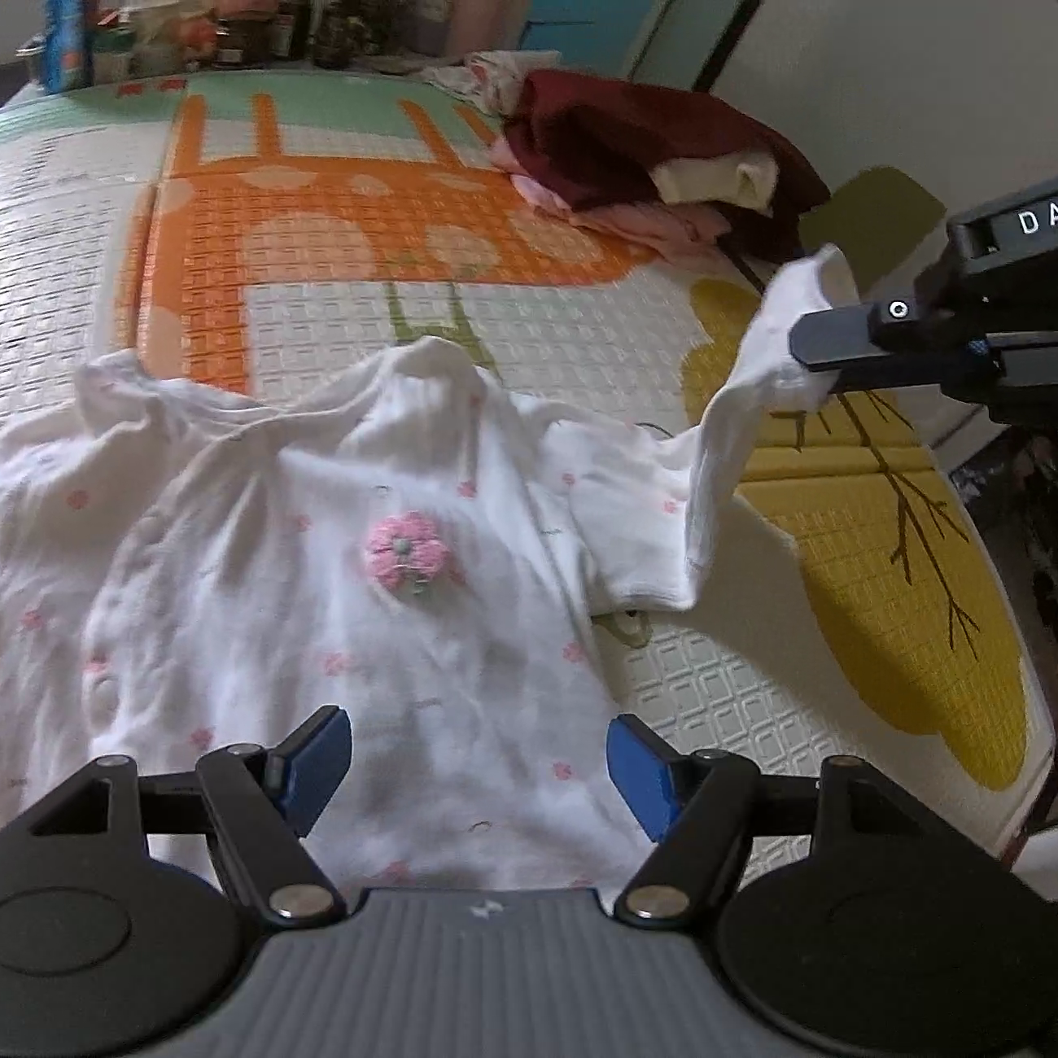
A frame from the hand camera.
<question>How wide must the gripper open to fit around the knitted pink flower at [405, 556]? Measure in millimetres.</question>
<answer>Approx. 27 millimetres</answer>
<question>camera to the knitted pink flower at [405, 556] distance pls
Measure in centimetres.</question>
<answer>Approx. 20.5 centimetres</answer>
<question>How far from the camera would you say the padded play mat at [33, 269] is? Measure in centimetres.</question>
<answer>Approx. 24.5 centimetres</answer>
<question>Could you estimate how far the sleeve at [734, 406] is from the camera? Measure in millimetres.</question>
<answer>Approx. 188 millimetres</answer>
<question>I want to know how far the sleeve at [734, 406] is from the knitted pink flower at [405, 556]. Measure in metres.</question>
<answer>Approx. 0.123 metres</answer>
